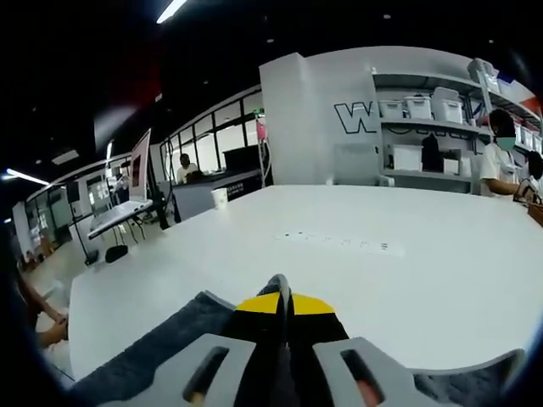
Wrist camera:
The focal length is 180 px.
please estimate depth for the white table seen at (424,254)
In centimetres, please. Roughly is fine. It's roughly 26 centimetres from the lens.
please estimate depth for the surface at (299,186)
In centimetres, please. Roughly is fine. It's roughly 102 centimetres from the lens.
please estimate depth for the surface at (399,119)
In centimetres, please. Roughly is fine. It's roughly 137 centimetres from the lens.
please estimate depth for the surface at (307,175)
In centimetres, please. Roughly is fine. It's roughly 252 centimetres from the lens.
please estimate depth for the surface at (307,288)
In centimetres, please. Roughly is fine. It's roughly 25 centimetres from the lens.
